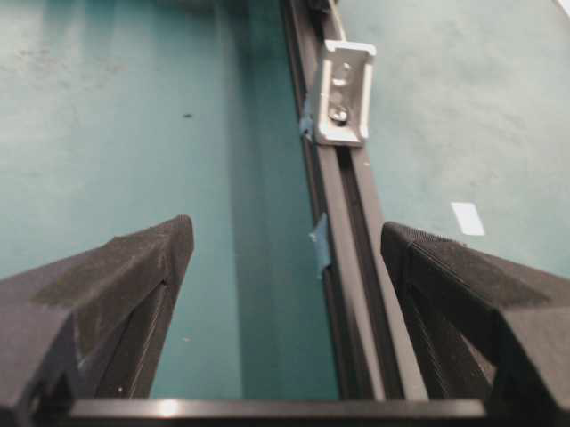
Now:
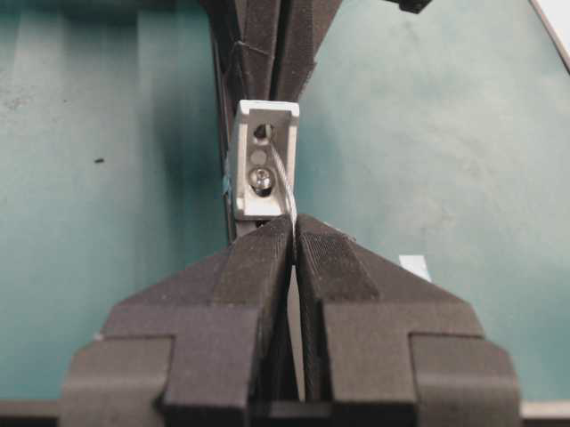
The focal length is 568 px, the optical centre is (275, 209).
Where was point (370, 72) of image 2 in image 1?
[418, 59]
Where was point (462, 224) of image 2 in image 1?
[508, 181]
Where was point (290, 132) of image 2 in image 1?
[366, 69]
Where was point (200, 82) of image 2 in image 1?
[271, 60]
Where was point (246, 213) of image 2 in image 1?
[327, 137]
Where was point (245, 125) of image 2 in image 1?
[329, 62]
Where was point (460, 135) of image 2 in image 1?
[501, 111]
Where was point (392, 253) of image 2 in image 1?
[446, 201]
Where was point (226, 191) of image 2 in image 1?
[305, 130]
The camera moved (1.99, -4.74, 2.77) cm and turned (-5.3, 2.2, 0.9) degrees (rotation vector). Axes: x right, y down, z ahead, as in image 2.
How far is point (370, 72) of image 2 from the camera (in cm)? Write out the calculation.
Match in image 1: (418, 59)
Lens distortion: small
Corrected for the turn = (418, 59) rotated by (5.3, -2.2, -0.9) degrees = (396, 1)
Parallax in y = 1 - 72 = -71 px
Pixels from centre = 1 - 209 = -208 px
Depth = (focal length * move down - pixels from centre * move ahead) / parallax = (568 * (-4.74) - (-208) * 2.77) / (-71) = (-2692.32 - (-576.16)) / (-71) = -2116.16 / (-71) = 29.8 cm
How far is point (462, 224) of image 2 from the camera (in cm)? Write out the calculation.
Match in image 1: (508, 181)
Lens distortion: small
Corrected for the turn = (508, 181) rotated by (5.3, -2.2, -0.9) degrees = (484, 125)
Parallax in y = 125 - 224 = -99 px
Pixels from centre = 125 - 209 = -84 px
Depth = (focal length * move down - pixels from centre * move ahead) / parallax = (568 * (-4.74) - (-84) * 2.77) / (-99) = (-2692.32 - (-232.68)) / (-99) = -2459.64 / (-99) = 24.8 cm
